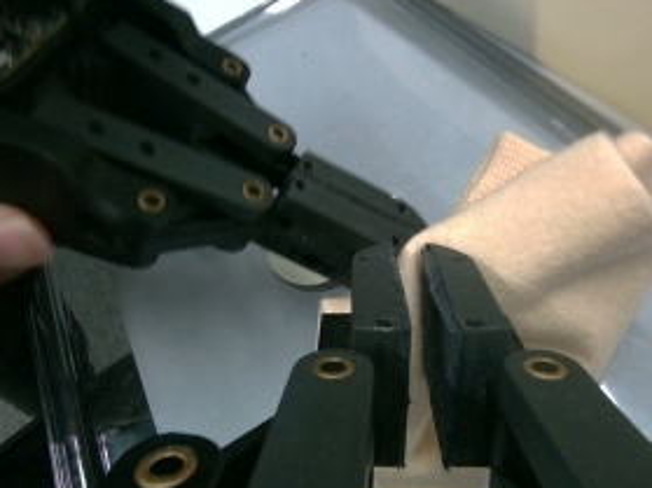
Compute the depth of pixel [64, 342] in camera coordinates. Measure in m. 0.178
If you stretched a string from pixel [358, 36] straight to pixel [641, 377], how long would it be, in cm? 18.6
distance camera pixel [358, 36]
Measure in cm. 23.7
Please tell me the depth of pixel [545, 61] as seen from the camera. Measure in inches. 7.2
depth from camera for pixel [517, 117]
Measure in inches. 7.2
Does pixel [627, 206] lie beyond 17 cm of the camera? No
